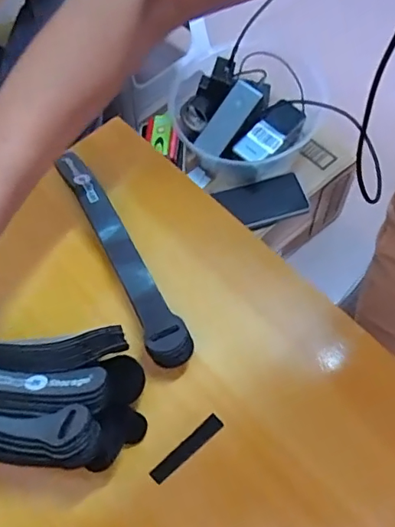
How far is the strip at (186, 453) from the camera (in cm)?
31.1
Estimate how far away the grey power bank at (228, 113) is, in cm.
76.5
